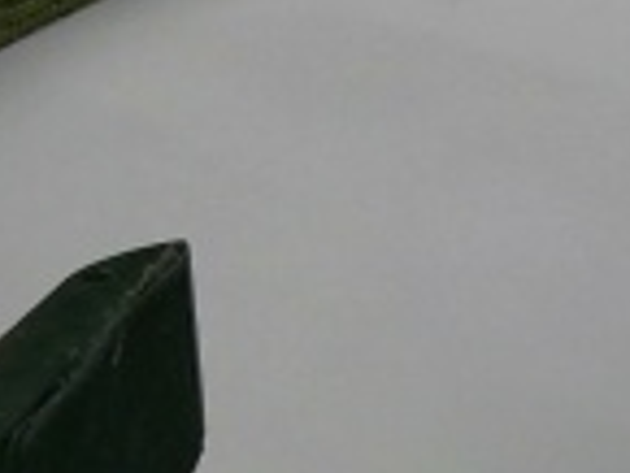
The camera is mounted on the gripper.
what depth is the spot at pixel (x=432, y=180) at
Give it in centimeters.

34.9 cm.

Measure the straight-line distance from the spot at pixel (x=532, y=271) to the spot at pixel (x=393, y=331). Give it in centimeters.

5.0 cm.

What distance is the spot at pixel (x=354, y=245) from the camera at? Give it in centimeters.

33.0 cm.

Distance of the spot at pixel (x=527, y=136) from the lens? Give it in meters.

0.357 m.

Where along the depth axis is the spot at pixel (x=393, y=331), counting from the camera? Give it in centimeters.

29.4 cm.

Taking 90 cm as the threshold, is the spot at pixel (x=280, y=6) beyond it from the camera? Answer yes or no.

No.

